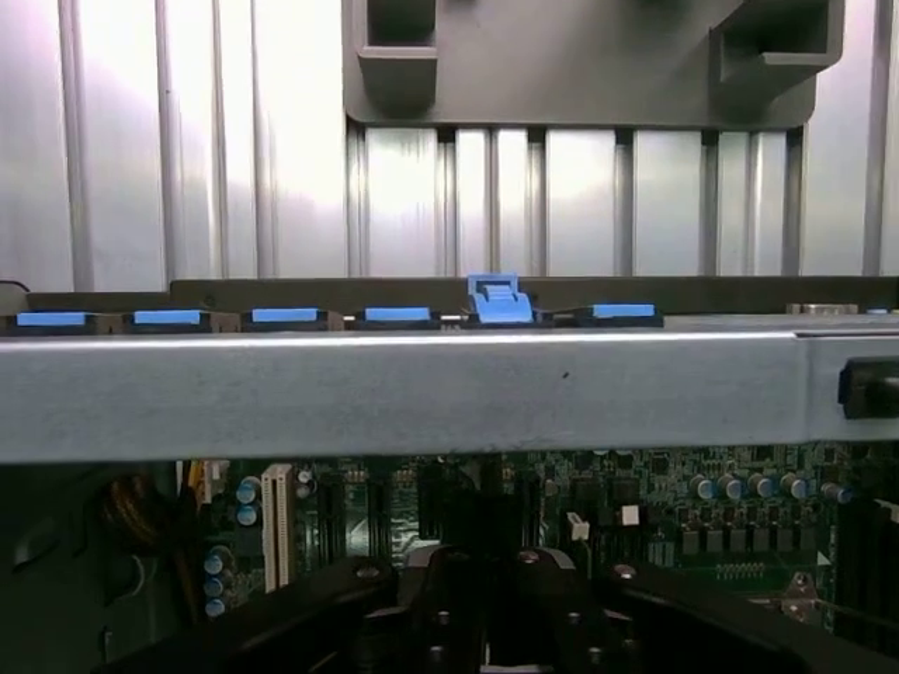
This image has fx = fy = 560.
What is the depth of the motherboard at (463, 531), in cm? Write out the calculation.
True size ≈ 27.5 cm
Opposite edges: (204, 539), (834, 520)
Size in the image = √((834 - 204)² + (539 - 520)²) = 630 px
Depth = focal length × true size / size in the image = 560 × 27.5 / 630 = 24.4 cm
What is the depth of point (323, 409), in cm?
7.8
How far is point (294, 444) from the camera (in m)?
0.08
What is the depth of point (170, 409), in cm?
7.7
